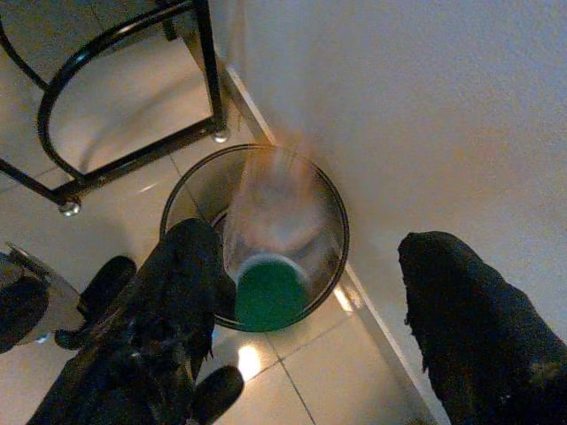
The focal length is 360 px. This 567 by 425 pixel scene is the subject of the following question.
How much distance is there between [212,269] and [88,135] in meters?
0.702

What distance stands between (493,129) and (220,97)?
1.741ft

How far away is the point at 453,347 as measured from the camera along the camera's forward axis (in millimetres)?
72

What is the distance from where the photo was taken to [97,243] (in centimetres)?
66.9

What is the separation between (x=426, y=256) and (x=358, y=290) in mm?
534

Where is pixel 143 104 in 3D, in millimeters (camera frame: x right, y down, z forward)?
(-276, -206, 704)

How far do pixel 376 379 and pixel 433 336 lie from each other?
2.103ft

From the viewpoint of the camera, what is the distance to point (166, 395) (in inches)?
2.40

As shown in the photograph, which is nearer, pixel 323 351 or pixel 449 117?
pixel 449 117

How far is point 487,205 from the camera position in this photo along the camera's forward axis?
253 mm

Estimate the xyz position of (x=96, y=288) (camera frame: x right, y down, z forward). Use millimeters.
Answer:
(-328, 139, 627)

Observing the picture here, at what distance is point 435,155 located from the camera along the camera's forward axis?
0.279 meters

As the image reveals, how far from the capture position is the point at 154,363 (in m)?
0.060

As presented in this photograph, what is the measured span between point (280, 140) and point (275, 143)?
0.130 ft

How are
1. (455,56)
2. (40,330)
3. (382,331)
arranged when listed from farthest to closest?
(382,331) → (40,330) → (455,56)

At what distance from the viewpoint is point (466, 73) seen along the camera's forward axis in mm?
220

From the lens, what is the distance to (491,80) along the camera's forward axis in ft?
0.676

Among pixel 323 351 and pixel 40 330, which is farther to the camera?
pixel 323 351

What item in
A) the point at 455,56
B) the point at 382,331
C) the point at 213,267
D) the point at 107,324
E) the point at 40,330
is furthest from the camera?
the point at 382,331

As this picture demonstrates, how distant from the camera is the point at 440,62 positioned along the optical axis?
0.234 m

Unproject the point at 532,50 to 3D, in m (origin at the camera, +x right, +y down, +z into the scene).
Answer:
(0.125, -0.079, 0.178)

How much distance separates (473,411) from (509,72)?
192 mm

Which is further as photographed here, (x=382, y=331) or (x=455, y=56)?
(x=382, y=331)
